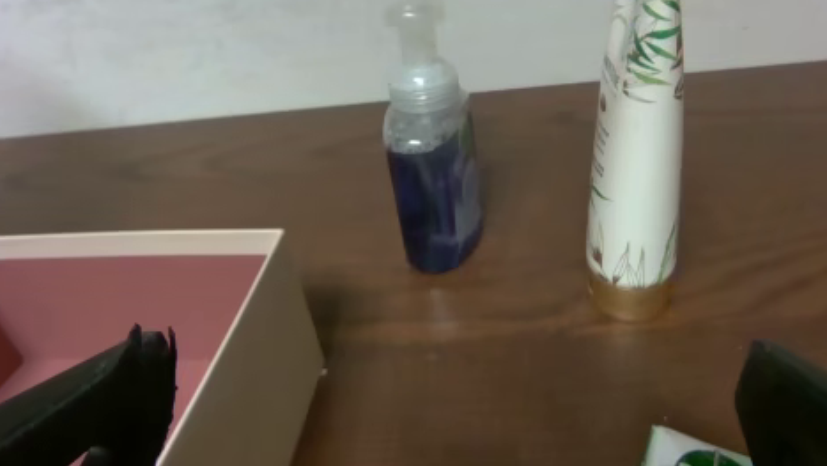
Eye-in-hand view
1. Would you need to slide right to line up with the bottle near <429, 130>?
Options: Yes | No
No
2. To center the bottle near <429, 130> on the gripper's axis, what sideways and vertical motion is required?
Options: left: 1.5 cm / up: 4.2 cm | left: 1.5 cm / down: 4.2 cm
left: 1.5 cm / down: 4.2 cm
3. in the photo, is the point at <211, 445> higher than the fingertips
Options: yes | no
no
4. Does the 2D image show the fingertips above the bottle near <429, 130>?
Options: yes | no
no
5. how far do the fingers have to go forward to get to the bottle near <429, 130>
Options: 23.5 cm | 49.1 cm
23.5 cm
